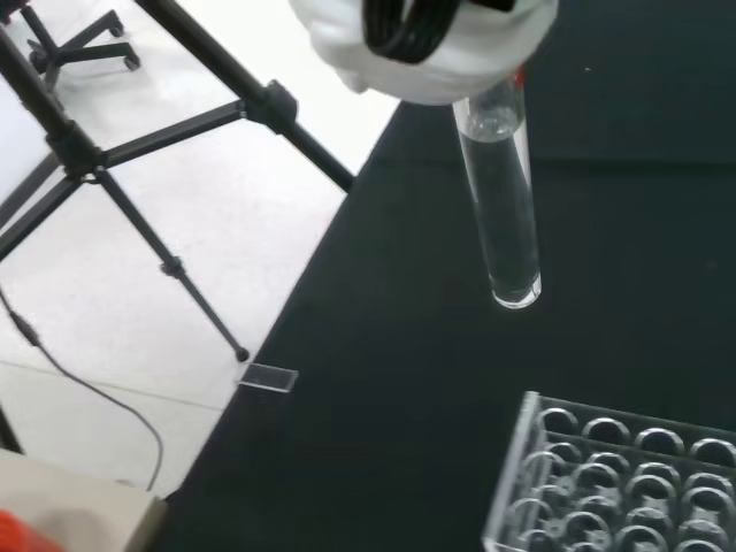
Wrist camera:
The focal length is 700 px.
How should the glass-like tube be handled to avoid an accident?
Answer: It should be gripped gently but securely and kept upright to prevent breakage or spillage.
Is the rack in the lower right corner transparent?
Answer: Yes, the rack is transparent.
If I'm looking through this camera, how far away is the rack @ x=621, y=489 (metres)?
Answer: 0.374
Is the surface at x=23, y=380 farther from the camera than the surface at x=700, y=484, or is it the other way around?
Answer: surface at x=23, y=380
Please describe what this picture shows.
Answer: A white gripper holds a transparent tube of clear liquid above a dark work surface, with a clear rack at the lower right and black tripod legs standing on a pale floor to the left.
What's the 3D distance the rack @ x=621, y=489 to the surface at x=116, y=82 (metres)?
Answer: 2.640
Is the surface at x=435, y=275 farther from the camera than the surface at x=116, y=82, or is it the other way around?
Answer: surface at x=116, y=82
